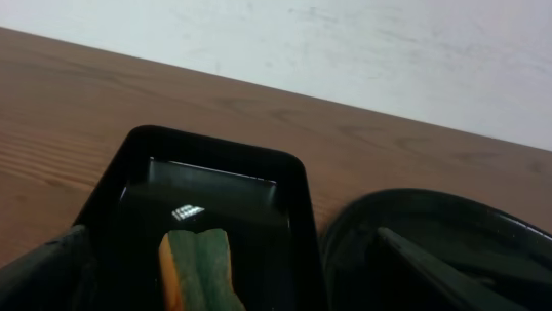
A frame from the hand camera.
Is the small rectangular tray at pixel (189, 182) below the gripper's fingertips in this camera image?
No.

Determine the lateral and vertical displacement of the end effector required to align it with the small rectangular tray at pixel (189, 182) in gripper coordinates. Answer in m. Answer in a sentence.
It's 0.043 m to the left and 0.134 m down in the gripper's frame.

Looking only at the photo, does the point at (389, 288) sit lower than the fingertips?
Yes.

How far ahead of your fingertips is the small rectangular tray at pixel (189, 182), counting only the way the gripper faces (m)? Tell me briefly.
Looks like 0.219 m.

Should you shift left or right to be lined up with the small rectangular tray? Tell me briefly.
My answer: left.

